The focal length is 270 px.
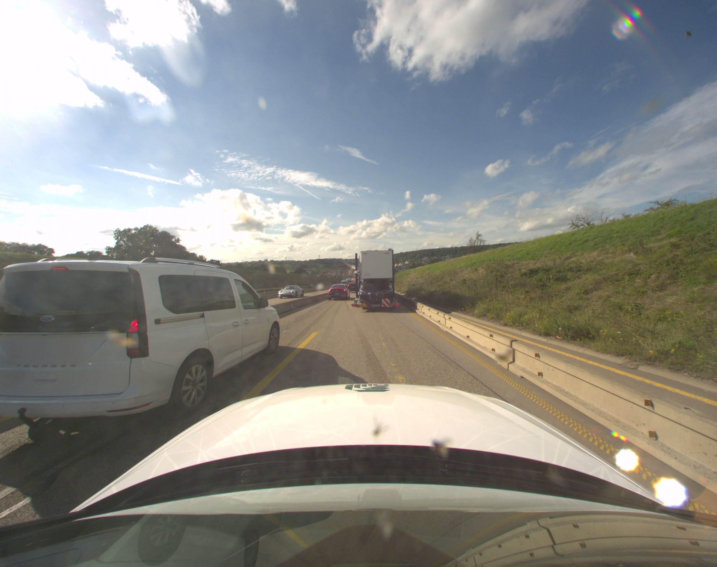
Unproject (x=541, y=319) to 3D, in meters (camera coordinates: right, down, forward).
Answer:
(5.09, 1.06, 7.67)

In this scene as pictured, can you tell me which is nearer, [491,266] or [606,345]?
[606,345]

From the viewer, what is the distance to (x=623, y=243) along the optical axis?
51.6ft

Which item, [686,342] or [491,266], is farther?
[491,266]

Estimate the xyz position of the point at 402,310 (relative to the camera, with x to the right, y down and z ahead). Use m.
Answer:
(2.11, 1.51, 14.37)

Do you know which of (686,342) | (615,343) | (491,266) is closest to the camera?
(686,342)

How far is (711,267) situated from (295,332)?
41.3ft

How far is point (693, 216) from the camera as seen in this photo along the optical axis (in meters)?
13.9

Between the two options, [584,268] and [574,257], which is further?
[574,257]

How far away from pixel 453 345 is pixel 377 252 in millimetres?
8942

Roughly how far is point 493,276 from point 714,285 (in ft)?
47.3

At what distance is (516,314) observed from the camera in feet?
28.5

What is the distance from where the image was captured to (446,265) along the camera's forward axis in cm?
5429

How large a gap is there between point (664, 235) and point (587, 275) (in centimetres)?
434

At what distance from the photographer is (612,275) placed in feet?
37.4

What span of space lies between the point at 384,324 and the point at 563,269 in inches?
474

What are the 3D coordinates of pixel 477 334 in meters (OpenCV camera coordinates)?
(2.57, 1.17, 6.05)

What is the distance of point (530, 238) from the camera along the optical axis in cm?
3172

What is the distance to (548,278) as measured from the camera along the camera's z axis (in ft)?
49.3

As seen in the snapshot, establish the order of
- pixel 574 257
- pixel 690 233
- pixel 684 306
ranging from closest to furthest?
1. pixel 684 306
2. pixel 690 233
3. pixel 574 257

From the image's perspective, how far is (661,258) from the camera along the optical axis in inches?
399

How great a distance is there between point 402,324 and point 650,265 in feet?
32.2

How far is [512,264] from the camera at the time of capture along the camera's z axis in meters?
25.2
